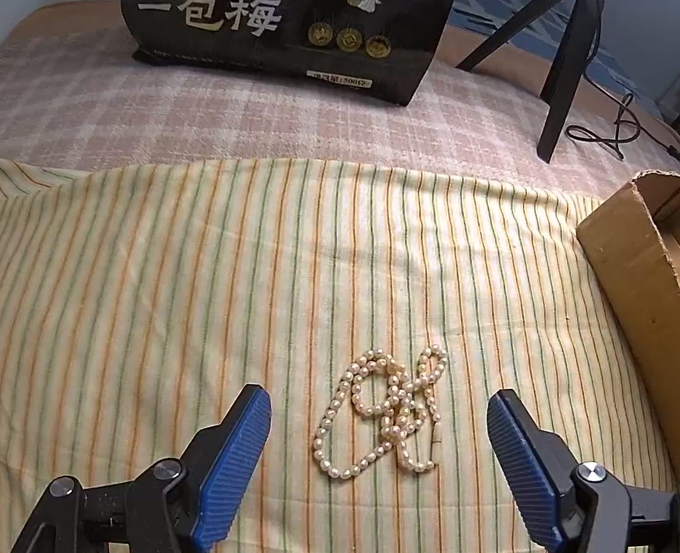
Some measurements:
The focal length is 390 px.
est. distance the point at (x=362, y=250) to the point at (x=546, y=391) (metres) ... 0.12
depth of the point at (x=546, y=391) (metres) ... 0.17
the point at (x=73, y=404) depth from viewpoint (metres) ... 0.13
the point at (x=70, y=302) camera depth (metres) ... 0.15
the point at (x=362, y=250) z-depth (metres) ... 0.19
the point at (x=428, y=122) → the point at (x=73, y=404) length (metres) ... 0.28
